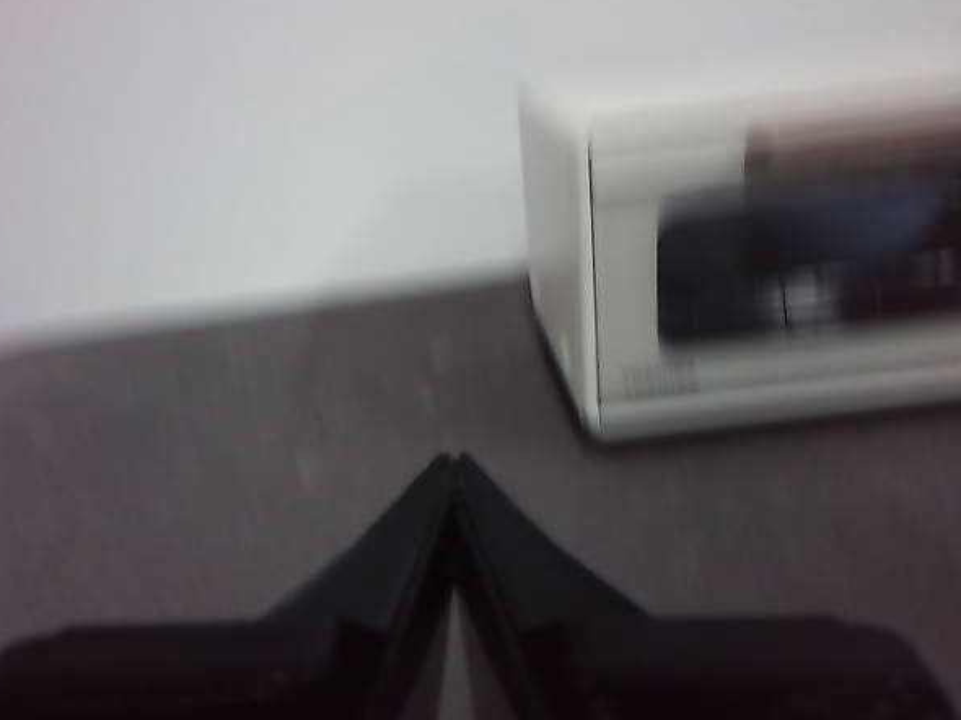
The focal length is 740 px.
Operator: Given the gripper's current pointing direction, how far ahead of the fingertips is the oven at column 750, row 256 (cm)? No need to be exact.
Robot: Approximately 27 cm.
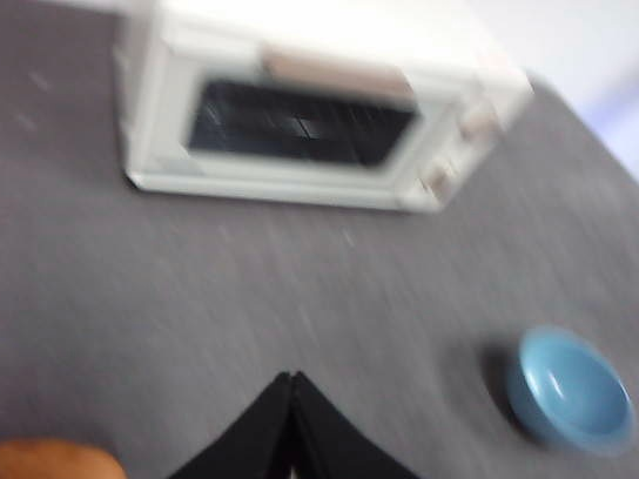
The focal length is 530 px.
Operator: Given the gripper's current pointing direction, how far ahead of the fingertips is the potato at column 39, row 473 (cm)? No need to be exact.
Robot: Approximately 15 cm.
